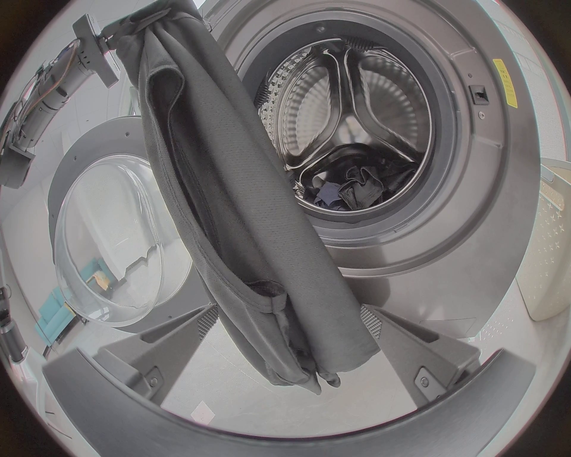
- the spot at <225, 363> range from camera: 37.2 cm
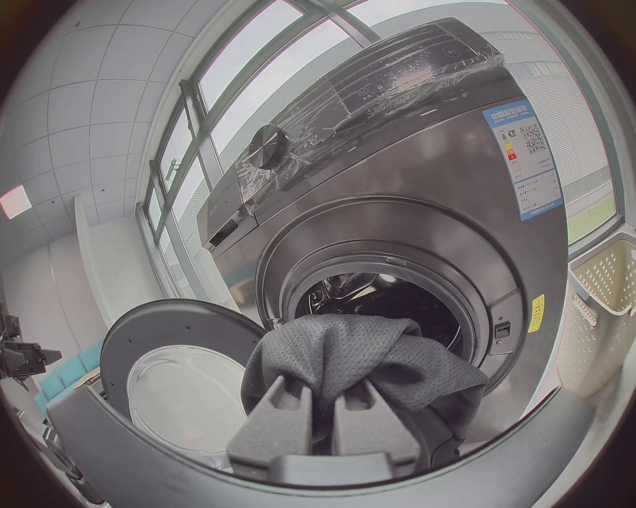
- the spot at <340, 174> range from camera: 17.4 cm
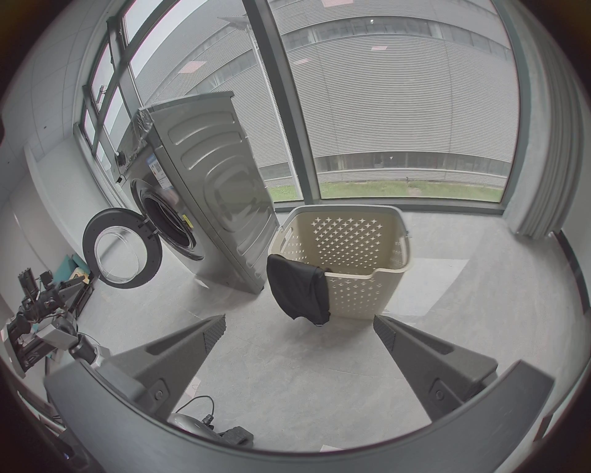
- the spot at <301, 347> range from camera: 52.5 cm
